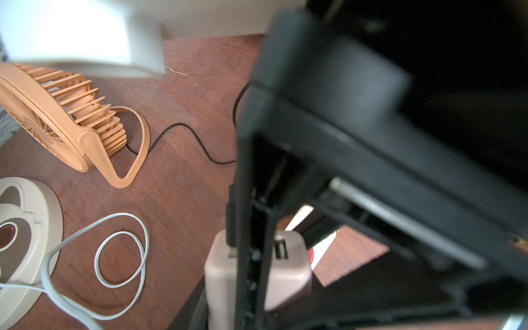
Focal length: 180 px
The distance separating the orange desk fan seen at (50, 100) from the fingertips is 26 cm.
